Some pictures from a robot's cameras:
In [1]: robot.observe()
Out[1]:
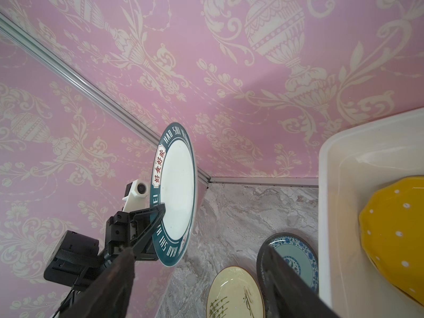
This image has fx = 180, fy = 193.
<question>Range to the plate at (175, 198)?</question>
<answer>approximately 0.281 metres</answer>
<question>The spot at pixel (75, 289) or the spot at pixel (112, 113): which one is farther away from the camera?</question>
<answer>the spot at pixel (112, 113)</answer>
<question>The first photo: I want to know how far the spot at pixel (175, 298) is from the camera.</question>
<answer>approximately 0.639 metres</answer>
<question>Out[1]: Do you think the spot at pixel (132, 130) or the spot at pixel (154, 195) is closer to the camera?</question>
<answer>the spot at pixel (154, 195)</answer>
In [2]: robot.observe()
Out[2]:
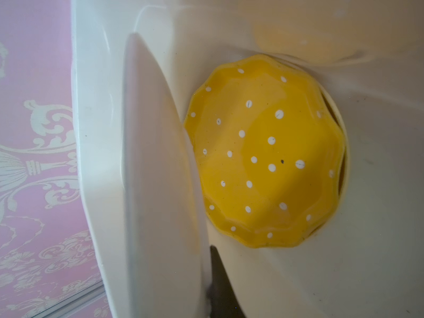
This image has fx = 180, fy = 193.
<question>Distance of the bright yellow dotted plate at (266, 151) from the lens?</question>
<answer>approximately 0.191 metres</answer>
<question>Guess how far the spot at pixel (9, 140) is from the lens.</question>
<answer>approximately 0.172 metres</answer>
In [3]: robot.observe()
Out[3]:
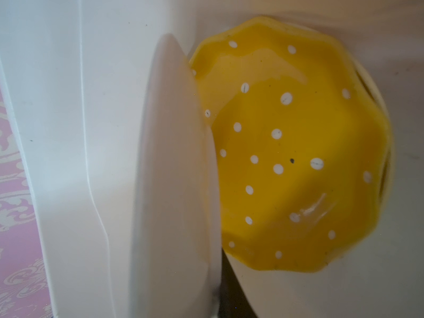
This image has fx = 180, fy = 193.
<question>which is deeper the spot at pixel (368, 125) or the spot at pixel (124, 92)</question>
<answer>the spot at pixel (124, 92)</answer>
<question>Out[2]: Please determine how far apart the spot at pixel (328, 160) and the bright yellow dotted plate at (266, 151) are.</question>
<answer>approximately 0.054 metres</answer>
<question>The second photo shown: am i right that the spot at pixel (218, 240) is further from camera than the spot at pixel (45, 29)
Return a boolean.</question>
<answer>true</answer>
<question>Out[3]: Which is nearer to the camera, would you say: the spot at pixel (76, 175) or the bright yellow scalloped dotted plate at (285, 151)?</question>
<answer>the bright yellow scalloped dotted plate at (285, 151)</answer>
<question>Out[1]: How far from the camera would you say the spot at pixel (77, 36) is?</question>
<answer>approximately 0.435 metres</answer>
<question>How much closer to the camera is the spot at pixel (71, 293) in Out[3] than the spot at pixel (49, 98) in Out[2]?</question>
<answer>0.041 metres</answer>
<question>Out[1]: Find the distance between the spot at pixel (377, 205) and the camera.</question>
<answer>approximately 0.369 metres</answer>
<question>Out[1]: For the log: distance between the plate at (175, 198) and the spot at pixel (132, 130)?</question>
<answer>approximately 0.535 metres</answer>
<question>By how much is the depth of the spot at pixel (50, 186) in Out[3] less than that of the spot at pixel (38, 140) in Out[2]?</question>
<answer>0.032 metres</answer>
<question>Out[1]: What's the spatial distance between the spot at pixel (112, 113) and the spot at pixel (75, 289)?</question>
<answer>approximately 0.549 metres</answer>
